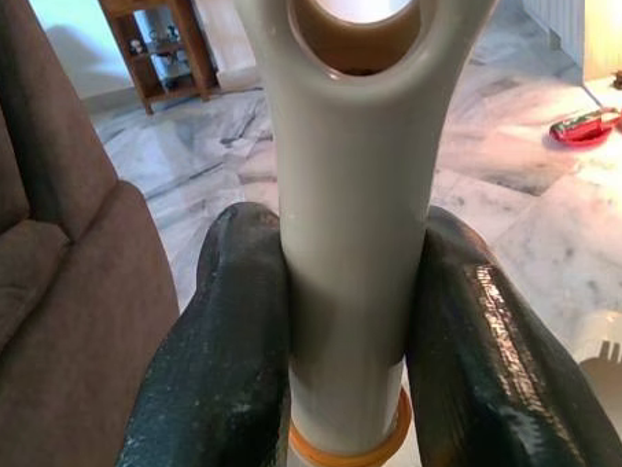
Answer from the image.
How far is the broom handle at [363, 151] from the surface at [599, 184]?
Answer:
The estimated distance from the surface at [599, 184] to the broom handle at [363, 151] is 137 cm.
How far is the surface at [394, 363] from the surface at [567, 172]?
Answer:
The estimated distance from the surface at [567, 172] to the surface at [394, 363] is 140 cm.
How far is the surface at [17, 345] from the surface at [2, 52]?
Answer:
The estimated distance from the surface at [2, 52] to the surface at [17, 345] is 41 cm.
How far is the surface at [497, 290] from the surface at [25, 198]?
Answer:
The estimated distance from the surface at [25, 198] to the surface at [497, 290] is 83 cm.
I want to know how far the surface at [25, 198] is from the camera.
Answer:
The depth at the surface at [25, 198] is 79 cm.
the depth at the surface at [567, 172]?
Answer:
The image puts the surface at [567, 172] at a depth of 134 cm.
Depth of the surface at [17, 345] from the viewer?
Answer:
Along the camera's viewing axis, the surface at [17, 345] is 68 cm out.
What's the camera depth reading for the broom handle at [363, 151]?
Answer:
The broom handle at [363, 151] has a depth from the camera of 7 cm.
